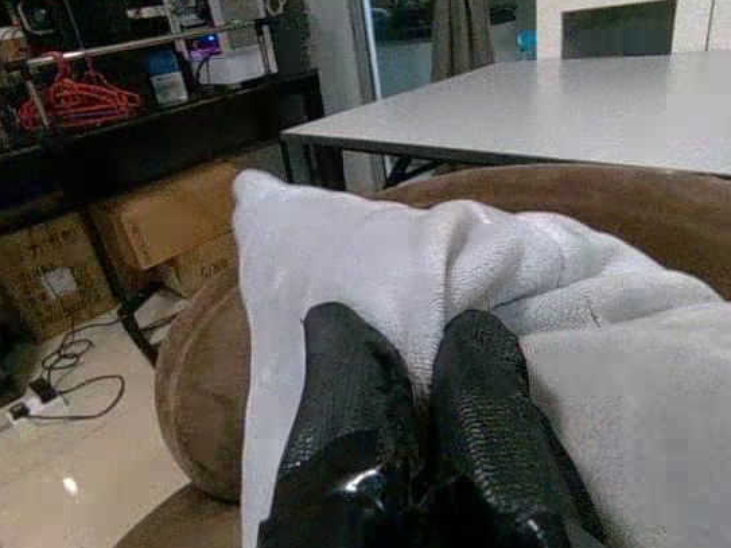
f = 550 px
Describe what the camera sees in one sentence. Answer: Two black textured gripper fingers are pressed against a pale grey-white cloth draped over a brown sofa, with a light-topped table behind it and a dark shelf with red hangers and cardboard boxes on the left.
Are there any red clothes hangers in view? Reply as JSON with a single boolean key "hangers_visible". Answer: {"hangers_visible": true}
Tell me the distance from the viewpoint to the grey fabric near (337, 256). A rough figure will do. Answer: About 117 millimetres from the camera.
